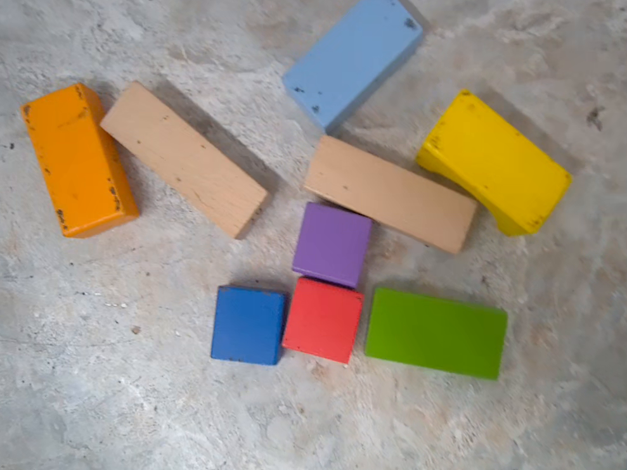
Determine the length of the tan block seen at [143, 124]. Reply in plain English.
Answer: I'd say 76 millimeters.
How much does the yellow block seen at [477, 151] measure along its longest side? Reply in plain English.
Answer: Probably 58 millimeters.
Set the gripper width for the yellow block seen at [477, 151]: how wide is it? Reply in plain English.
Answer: Just about 31 millimeters.
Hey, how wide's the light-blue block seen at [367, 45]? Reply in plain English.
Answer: I'd put it at 31 millimeters.
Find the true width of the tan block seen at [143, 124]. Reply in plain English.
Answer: It's about 25 millimeters across.
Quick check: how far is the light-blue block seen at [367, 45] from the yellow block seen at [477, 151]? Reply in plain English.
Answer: Around 67 millimeters.
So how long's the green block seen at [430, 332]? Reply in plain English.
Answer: My estimate is 60 millimeters.
